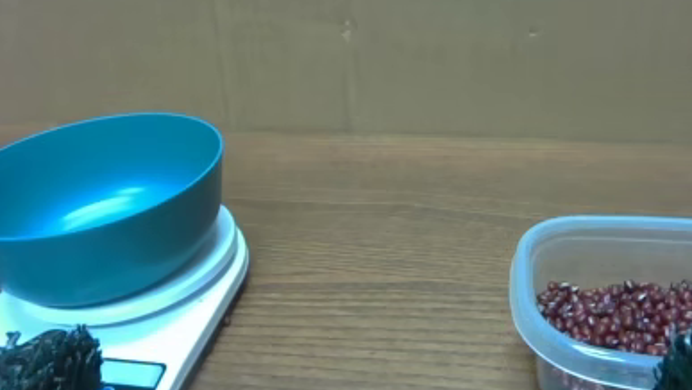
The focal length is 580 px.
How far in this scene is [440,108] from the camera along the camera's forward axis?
2.022 feet

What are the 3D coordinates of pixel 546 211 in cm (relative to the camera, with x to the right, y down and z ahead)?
(16.7, 1.4, 47.6)

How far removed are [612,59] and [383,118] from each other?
243mm

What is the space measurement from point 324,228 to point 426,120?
207 millimetres

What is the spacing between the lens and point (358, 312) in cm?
39.0

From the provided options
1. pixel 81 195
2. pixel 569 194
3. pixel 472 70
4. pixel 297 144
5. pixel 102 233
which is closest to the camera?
pixel 102 233

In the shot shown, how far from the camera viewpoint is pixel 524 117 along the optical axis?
596mm

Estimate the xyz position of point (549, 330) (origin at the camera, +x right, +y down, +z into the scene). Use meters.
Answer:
(0.091, 0.060, 0.257)

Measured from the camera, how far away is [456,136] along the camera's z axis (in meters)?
0.62

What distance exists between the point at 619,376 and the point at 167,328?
0.816 ft

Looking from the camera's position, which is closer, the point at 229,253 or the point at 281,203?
the point at 229,253

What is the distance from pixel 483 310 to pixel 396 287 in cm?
6.3

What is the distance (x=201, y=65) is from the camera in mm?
668

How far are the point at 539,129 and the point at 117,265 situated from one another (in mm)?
437

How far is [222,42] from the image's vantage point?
2.127 ft

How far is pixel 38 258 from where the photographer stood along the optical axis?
1.032 feet

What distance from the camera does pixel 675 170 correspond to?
519mm

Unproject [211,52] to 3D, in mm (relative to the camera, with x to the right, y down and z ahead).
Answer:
(-151, -162, 657)

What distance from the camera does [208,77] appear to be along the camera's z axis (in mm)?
673

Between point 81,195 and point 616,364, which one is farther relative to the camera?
point 81,195

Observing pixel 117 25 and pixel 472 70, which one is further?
pixel 117 25

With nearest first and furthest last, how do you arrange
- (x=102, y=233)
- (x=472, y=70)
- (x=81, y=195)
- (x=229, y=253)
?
(x=102, y=233)
(x=229, y=253)
(x=81, y=195)
(x=472, y=70)

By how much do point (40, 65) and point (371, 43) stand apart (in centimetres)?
42.0
